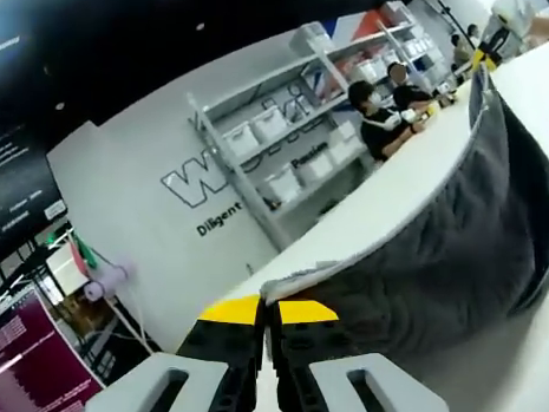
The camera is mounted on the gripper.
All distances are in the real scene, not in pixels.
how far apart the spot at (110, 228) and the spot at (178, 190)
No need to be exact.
0.8 m

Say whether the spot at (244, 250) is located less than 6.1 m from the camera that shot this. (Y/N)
Y

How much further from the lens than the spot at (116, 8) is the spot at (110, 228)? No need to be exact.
1.0 m

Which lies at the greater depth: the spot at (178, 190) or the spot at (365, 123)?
the spot at (178, 190)

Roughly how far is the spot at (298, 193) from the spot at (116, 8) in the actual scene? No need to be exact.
2.3 m

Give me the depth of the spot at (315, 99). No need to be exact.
3.0 m

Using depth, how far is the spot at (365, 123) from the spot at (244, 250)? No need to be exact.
1.8 m

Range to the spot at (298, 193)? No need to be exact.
2.4 m

